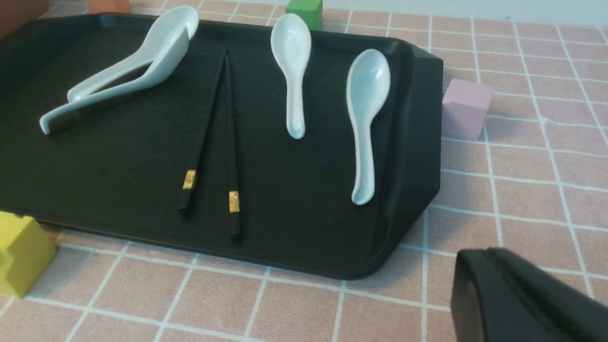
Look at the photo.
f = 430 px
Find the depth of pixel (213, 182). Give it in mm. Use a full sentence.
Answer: The z-distance from the camera to pixel (213, 182) is 326 millimetres.
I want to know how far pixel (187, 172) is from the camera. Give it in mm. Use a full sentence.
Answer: From the lens, pixel (187, 172) is about 330 millimetres away.
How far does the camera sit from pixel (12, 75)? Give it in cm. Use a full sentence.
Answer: The z-distance from the camera to pixel (12, 75) is 42.1 centimetres.
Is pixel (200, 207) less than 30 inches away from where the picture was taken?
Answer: Yep.
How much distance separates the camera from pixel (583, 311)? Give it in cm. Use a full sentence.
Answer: Pixel (583, 311) is at a depth of 8.1 centimetres.
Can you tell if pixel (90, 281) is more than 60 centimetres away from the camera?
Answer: Nope.
